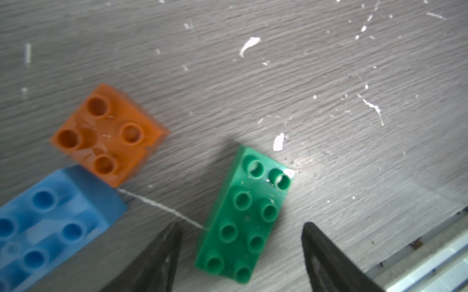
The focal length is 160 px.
Someone meant to say 'the right one' of the lime lego brick at pixel x=249, y=201 and the blue brick at pixel x=69, y=208, as the camera sees them, but said 'the left one' by mistake. Which did they intend, the lime lego brick at pixel x=249, y=201 or the blue brick at pixel x=69, y=208?
A: the lime lego brick B: the blue brick
A: the lime lego brick

To crop this photo so the blue brick at pixel x=69, y=208 is cut out but the lime lego brick at pixel x=249, y=201 stays in, which side should be trimmed: right or left?
A: right B: left
B: left

